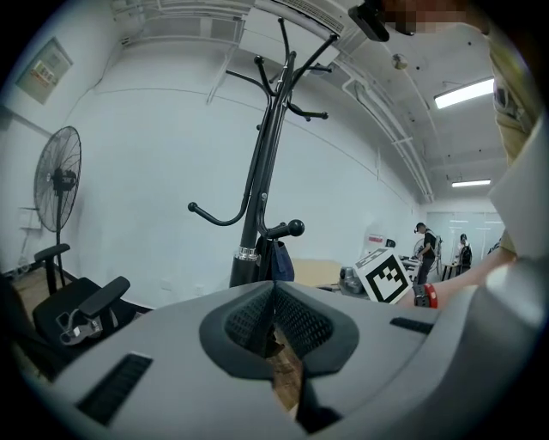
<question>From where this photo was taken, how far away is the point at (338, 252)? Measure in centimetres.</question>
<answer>roughly 163.5 centimetres</answer>
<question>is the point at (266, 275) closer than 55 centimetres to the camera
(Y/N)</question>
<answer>Y</answer>
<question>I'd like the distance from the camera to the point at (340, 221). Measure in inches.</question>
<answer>roughly 64.0 inches</answer>
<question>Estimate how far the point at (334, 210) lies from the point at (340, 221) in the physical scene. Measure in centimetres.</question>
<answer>roughly 17.2 centimetres</answer>
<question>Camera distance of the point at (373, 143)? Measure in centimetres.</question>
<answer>roughly 202.0 centimetres</answer>
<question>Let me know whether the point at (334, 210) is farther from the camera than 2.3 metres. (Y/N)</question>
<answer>N</answer>
